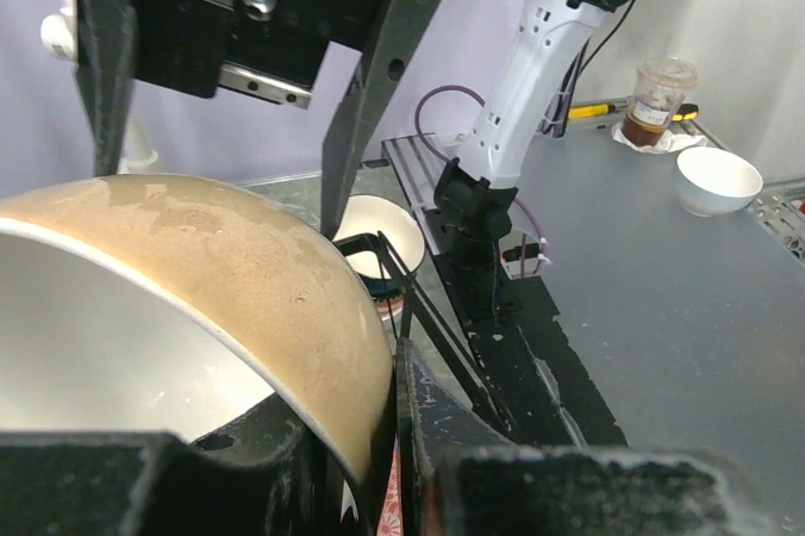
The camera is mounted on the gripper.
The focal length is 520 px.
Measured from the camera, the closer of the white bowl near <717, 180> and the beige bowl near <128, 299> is the beige bowl.
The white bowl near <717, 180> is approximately 4.4 inches in width.
